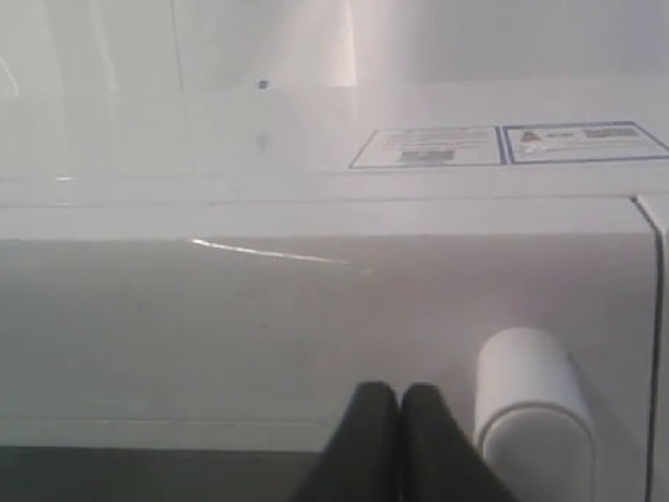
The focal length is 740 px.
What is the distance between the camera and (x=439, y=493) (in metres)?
0.08

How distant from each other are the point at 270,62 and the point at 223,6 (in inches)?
2.20

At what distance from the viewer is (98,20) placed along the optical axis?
2.054 ft

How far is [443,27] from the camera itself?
57.2cm

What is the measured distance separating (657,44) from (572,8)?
71 mm

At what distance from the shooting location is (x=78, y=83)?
645mm

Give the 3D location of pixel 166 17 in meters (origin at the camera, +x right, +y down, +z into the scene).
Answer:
(-0.136, -0.191, 0.615)

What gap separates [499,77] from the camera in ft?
1.89

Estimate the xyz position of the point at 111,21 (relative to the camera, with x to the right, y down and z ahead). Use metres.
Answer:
(-0.183, -0.189, 0.625)

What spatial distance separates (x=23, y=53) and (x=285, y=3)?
231 millimetres

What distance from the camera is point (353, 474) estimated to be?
8.6cm

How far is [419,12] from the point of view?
573mm

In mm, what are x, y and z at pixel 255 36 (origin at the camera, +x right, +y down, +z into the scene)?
(-64, -174, 606)

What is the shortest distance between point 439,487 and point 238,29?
56.9 cm

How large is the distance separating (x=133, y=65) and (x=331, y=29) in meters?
0.17

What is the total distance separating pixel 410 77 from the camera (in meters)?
0.59

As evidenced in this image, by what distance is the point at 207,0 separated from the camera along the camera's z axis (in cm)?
60.5
